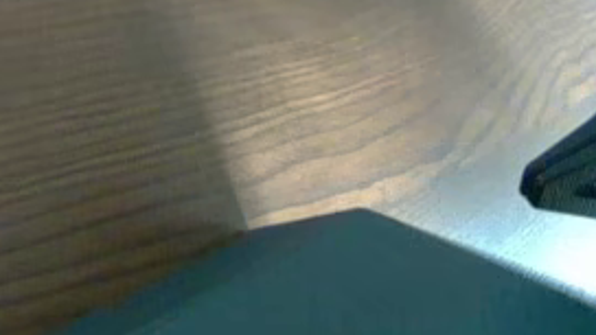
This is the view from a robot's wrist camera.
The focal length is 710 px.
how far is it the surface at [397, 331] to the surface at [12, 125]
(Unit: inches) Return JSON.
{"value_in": 7.4}

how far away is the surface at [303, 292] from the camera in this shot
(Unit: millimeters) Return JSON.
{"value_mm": 302}

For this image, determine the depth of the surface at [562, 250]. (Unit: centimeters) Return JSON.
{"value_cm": 67.7}

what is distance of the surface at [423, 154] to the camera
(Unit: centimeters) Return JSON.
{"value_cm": 54.6}

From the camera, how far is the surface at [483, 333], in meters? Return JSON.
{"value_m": 0.279}

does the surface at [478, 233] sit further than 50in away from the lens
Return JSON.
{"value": false}

